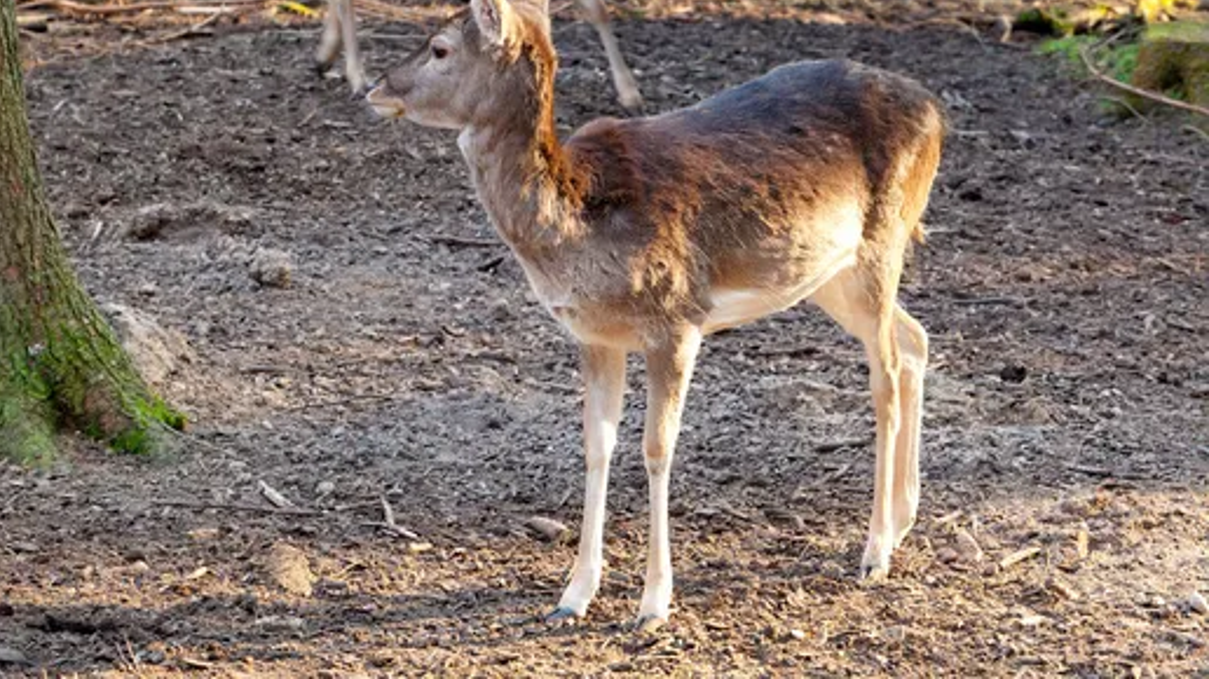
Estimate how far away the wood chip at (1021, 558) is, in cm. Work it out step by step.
Opposite edges: (997, 567), (1039, 546)
Real span ≈ 11.3 cm
Apparent span = sqrt((1039 - 997)^2 + (567 - 546)^2) = 47 px
Focal length ≈ 4100 px
Depth = focal length * real span / apparent span = 4100 * 11.3 / 47 = 985.7 cm
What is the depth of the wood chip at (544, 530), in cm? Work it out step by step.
Opposite edges: (524, 522), (570, 536)
Real span ≈ 12.0 cm
Apparent span = sqrt((570 - 524)^2 + (536 - 522)^2) = 48 px
Depth = focal length * real span / apparent span = 4100 * 12.0 / 48 = 1025.0 cm
